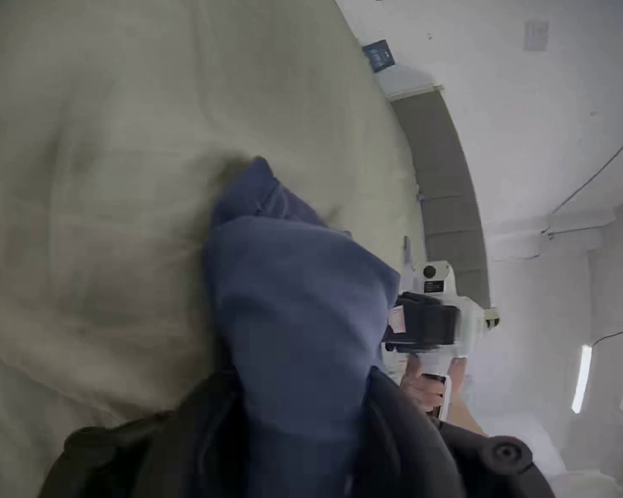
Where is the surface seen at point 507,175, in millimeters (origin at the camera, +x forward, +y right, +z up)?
(1352, 1438, 549)

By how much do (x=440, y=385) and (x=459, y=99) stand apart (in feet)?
5.34

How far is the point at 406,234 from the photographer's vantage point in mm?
665

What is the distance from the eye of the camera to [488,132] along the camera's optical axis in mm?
1408

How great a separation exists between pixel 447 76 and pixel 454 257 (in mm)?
1018

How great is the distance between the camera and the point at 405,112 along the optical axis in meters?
1.08

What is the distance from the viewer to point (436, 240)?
0.93 m

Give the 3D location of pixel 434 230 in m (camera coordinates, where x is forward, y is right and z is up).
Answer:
(0.939, 0.518, 0.082)

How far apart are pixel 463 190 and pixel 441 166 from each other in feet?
0.49

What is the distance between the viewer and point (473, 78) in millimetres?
962

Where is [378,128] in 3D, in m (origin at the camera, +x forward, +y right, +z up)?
(0.497, 0.155, 0.277)

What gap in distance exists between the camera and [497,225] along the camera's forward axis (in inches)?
53.94

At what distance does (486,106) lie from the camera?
114.5 centimetres

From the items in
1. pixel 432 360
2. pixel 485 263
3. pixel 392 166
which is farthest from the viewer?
pixel 485 263

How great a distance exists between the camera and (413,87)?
43.35 inches

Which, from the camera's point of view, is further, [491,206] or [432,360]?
[491,206]

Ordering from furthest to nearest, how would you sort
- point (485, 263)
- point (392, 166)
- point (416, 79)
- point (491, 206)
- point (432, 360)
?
point (491, 206), point (416, 79), point (485, 263), point (392, 166), point (432, 360)

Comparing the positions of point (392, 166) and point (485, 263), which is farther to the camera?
point (485, 263)

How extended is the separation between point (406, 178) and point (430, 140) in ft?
1.42

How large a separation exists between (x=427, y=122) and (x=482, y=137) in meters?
0.88

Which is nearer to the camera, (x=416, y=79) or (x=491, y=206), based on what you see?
(x=416, y=79)

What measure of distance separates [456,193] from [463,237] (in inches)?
7.75

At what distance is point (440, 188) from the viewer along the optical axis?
3.118ft
